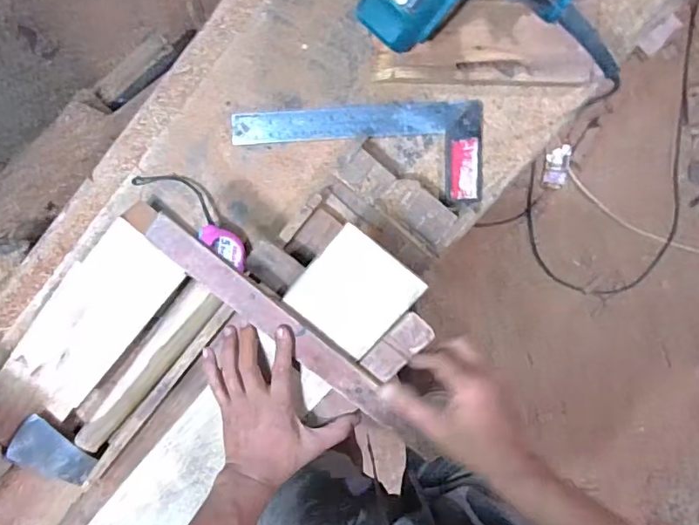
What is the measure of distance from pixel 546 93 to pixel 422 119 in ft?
0.497

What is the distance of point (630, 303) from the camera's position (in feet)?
4.514

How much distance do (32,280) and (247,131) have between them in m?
0.359

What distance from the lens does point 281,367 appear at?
0.523 metres

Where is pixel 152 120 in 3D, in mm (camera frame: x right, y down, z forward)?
(-253, -180, 644)

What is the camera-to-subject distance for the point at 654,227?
4.460 ft

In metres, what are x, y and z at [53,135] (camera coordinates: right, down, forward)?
(-0.652, -0.277, 1.087)

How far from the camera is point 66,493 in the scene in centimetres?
68.5

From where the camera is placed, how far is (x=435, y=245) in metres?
0.630

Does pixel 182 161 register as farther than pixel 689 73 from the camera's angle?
No

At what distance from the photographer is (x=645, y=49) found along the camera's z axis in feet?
4.285

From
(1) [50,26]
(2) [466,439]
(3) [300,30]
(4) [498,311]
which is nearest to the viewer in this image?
(2) [466,439]

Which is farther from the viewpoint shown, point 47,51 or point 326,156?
point 47,51

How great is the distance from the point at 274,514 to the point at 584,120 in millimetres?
1122

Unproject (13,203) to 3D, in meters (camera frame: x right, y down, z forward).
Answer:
(-0.720, -0.125, 1.045)

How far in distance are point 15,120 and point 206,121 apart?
46.71 inches

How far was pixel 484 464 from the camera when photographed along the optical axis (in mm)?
462

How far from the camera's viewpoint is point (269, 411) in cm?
52.3

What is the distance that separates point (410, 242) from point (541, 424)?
0.959 m

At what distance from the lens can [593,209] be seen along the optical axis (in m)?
1.330

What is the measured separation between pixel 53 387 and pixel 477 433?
20.68 inches

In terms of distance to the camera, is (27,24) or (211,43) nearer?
(211,43)

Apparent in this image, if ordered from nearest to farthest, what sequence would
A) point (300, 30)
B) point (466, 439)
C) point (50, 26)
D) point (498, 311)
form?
point (466, 439)
point (300, 30)
point (498, 311)
point (50, 26)
